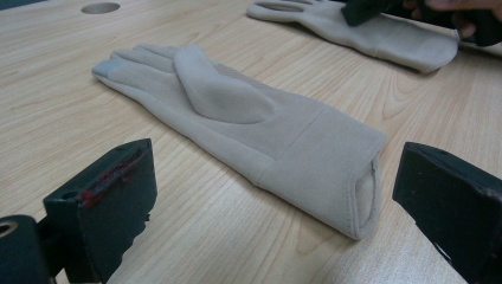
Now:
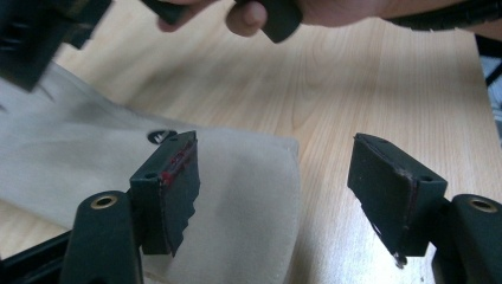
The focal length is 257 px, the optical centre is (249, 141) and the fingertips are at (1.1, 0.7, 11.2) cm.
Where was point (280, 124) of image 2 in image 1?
[371, 113]
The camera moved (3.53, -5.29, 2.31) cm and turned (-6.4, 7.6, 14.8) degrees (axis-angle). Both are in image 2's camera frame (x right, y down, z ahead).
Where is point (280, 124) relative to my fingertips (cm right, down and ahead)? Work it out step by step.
Match in image 1: (371, 113)
Lens distortion: small
With the camera's turn undone = (371, 113) rotated by (6.4, -7.6, -14.8) degrees = (320, 60)
Shift in y = 60 - 124 = -64 px
Pixels from centre = 60 - 141 = -81 px
Depth = (focal length * move down - pixels from centre * move ahead) / shift = (257 * (-5.29) - (-81) * 2.31) / (-64) = (-1359.53 - (-187.11)) / (-64) = -1172.42 / (-64) = 18.3 cm
Right of the camera = (x - centre x) * depth / focal length = (280 - 249) * 18.3 / 257 = 2.2 cm
Down from the camera = (y - centre y) * depth / focal length = (124 - 141) * 18.3 / 257 = -1.2 cm
Offset = (right, down, depth) - fingertips = (2.2, -1.2, 18.3) - (1.1, 0.7, 11.2) = (1.1, -1.9, 7.1) cm
Between the fingers? no
